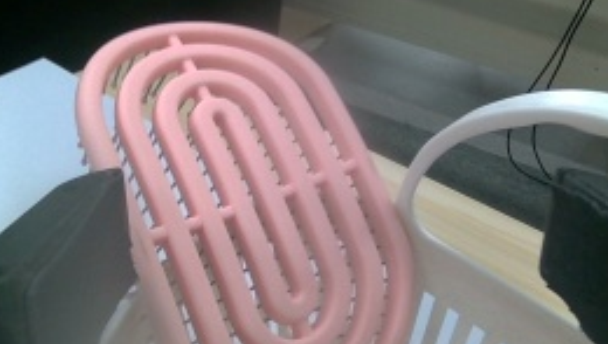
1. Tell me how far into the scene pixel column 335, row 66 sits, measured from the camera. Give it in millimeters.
Pixel column 335, row 66 sits about 1649mm away.
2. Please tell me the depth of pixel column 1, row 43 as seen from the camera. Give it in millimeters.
Depth: 917mm.
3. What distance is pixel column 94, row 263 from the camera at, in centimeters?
The depth is 7.8cm.
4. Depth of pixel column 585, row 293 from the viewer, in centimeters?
Around 8.6cm.
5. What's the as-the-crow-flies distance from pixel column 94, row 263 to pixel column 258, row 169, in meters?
Roughly 0.058m in a straight line.
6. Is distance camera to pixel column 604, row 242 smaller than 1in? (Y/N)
N.
